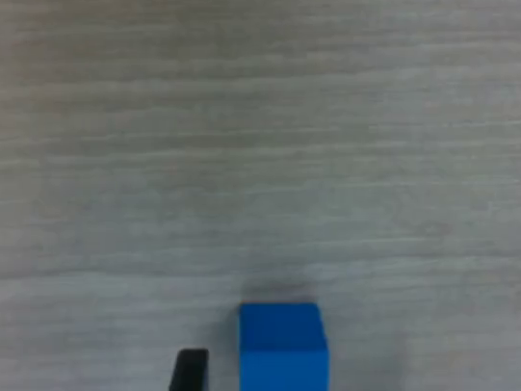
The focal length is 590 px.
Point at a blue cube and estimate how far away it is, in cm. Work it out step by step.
Pixel: (283, 343)
Edges: (240, 347), (326, 347)
Size in the image = 326 - 240 = 86 px
True size: about 2.5 cm
Depth = focal length * true size / size in the image = 590 * 2.5 / 86 = 17.2 cm
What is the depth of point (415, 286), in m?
0.189
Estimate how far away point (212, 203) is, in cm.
18.0
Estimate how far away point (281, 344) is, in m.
0.169
